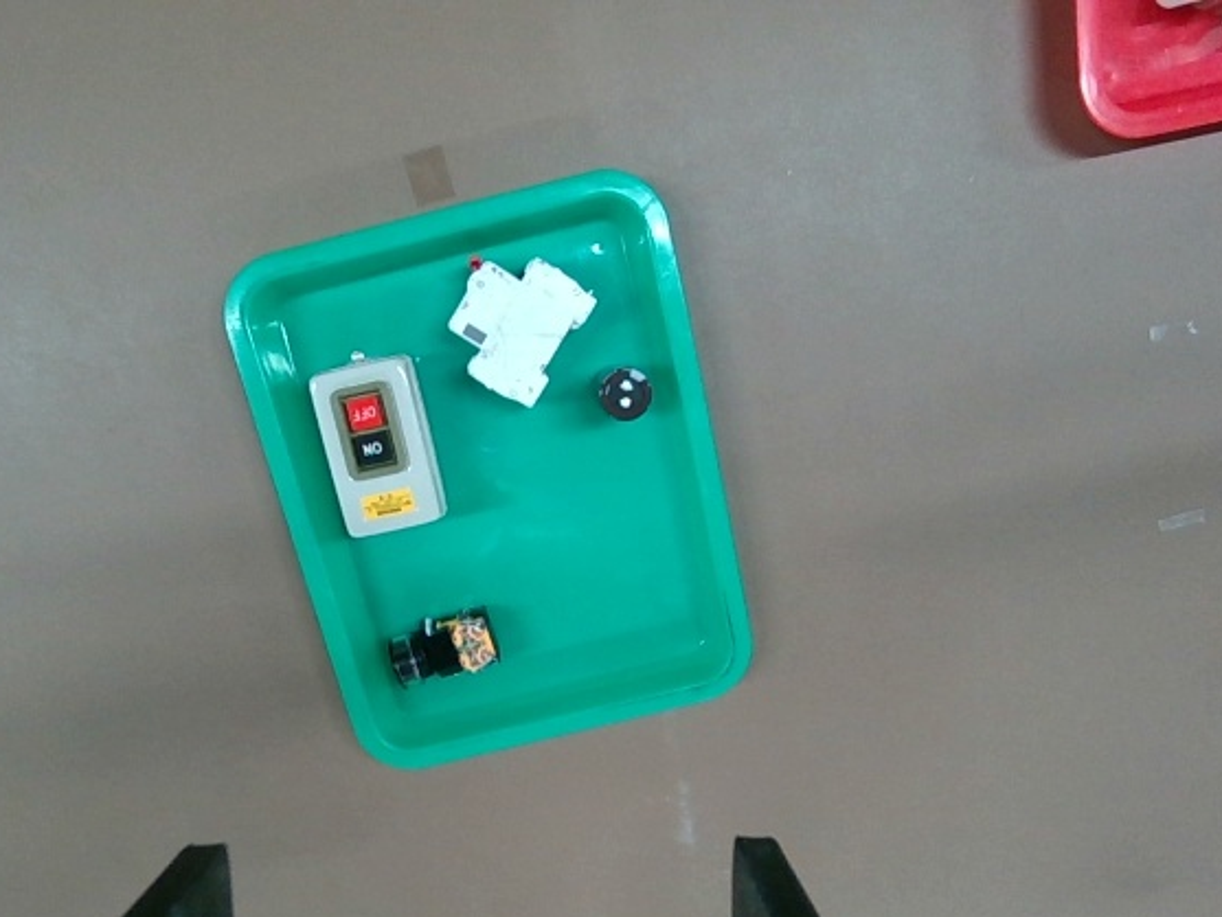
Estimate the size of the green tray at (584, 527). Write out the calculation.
True size: about 33.3 cm
Opposite edges: (432, 213), (558, 734)
Size in the image = sqrt((558 - 432)^2 + (734 - 213)^2) = 536 px
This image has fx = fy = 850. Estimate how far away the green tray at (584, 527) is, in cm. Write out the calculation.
Depth = focal length * true size / size in the image = 850 * 33.3 / 536 = 52.8 cm
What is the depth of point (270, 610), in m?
0.56
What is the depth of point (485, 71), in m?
0.49
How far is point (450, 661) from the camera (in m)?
0.54
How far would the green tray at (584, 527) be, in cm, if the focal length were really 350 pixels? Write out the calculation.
Depth = focal length * true size / size in the image = 350 * 33.3 / 536 = 21.7 cm
